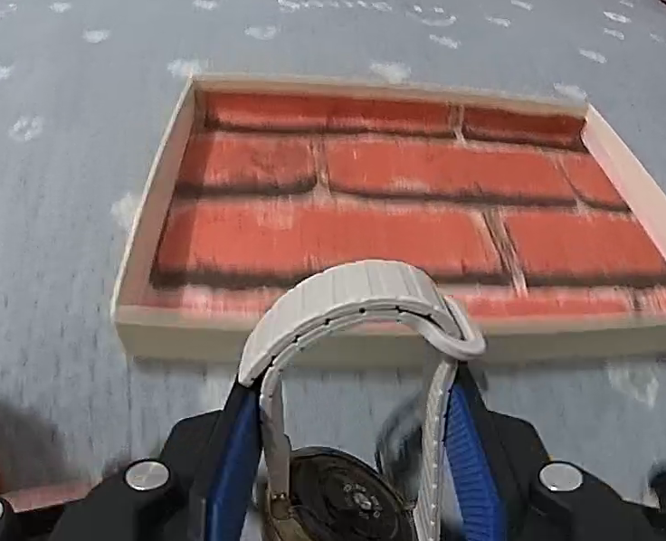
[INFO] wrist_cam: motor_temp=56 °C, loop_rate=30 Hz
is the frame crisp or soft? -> a bit soft and blurry
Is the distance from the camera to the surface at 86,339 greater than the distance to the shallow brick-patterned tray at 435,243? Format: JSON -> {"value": false}
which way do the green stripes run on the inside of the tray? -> There are no green stripes; the inside of the tray has a red brick pattern.
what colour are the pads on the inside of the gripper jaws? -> blue
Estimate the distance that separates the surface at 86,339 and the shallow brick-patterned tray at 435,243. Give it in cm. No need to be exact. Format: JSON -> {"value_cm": 20}
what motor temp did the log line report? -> The log line reported a motor temp of 56 °C.
